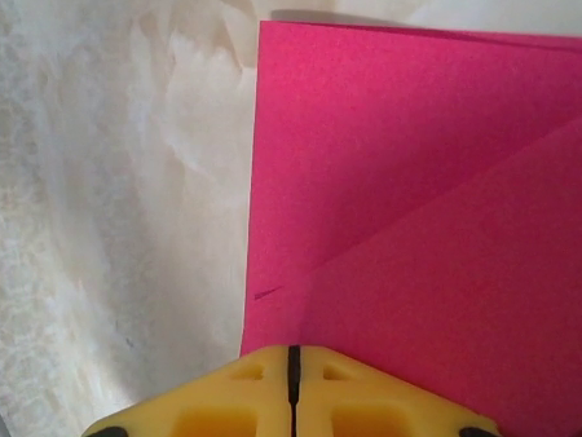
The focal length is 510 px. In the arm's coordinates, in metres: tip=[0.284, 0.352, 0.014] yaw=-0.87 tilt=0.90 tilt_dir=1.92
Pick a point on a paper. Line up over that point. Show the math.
Paper: pixel (479, 207)
Spot straight below the gripper: (317, 364)
Gap right in the picture ≈ 0.032 m
Gap up in the picture ≈ 0.036 m
Picture right, in the arm's axes = (cos(yaw), sin(yaw)) = (cos(-0.87), sin(-0.87)) = (0.645, -0.764)
Picture up, in the arm's axes = (-sin(yaw), cos(yaw)) = (0.764, 0.645)
Move = gap right · picture right + gap up · picture up = 0.032 · (0.645, -0.764) + 0.036 · (0.764, 0.645) = (0.048, -0.001) m
Goal = tip + move = (0.284, 0.352) + (0.048, -0.001) = (0.332, 0.351) m
Length of the move = √(0.048² + (-0.001)²) = 0.048 m
Lined up before moving (within 0.02 m)? 0.048 ≥ 0.02, so no
